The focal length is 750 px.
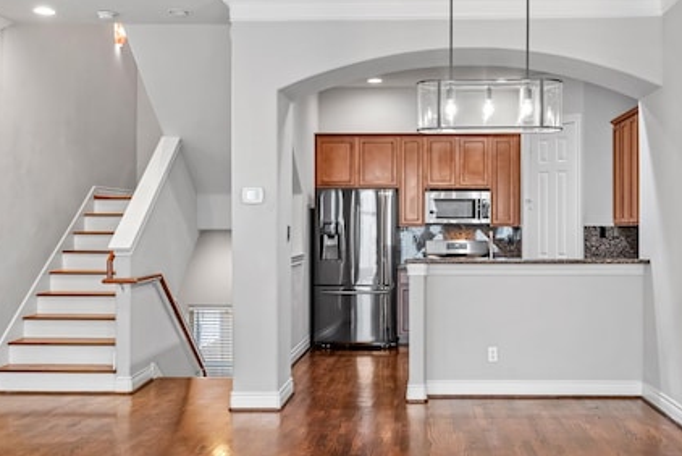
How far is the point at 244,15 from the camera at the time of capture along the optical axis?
5.17m

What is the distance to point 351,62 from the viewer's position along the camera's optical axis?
16.7 feet

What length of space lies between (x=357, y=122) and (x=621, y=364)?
13.9ft

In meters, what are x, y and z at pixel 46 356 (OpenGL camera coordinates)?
(-2.32, -1.02, -6.11)

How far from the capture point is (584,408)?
5.00 metres

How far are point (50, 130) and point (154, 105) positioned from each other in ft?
3.11

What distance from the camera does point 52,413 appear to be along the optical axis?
17.2 feet

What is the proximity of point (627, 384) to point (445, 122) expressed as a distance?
8.70 feet

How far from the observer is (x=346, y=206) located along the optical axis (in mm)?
7900

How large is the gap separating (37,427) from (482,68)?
5196mm

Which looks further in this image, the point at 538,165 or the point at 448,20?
the point at 538,165

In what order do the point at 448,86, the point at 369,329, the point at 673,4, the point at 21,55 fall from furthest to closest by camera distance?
the point at 369,329 > the point at 21,55 > the point at 673,4 > the point at 448,86

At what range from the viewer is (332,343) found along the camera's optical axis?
7918 mm

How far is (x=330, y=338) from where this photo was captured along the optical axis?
7.90 metres

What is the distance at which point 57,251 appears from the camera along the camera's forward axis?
22.9 feet

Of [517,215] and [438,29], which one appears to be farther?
[517,215]

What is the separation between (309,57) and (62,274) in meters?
3.20

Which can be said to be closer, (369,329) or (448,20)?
(448,20)

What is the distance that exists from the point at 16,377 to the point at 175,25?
116 inches

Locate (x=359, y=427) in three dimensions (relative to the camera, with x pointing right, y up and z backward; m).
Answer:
(0.12, -1.24, -4.63)

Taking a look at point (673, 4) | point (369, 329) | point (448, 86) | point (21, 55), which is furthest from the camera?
point (369, 329)

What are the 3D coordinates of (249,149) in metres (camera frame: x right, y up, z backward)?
(-0.62, 0.54, -5.22)

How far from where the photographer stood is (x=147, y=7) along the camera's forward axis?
537 cm
